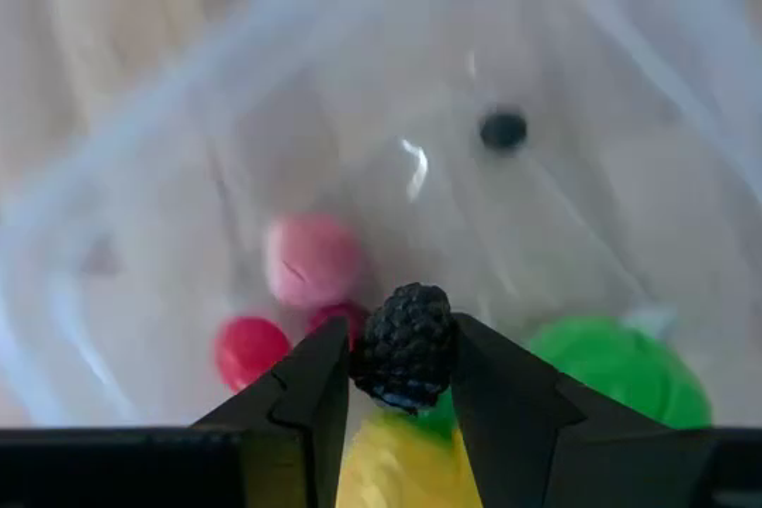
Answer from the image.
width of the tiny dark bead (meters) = 0.017
